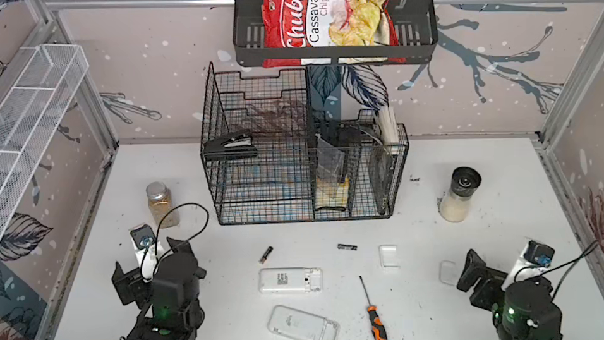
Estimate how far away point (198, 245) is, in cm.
102.8
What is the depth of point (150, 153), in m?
1.24
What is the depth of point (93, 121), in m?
1.20
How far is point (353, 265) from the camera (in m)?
0.99
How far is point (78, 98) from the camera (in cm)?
113.1
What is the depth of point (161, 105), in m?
1.19
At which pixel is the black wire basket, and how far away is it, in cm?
(262, 156), 88.7 cm
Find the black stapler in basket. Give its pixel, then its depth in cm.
(231, 146), 91.1 cm
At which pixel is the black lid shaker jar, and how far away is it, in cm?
(464, 181), 99.2 cm
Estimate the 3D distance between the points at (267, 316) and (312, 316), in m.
0.09
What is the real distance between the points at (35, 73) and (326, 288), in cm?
72.1
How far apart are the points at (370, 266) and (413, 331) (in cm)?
15.7
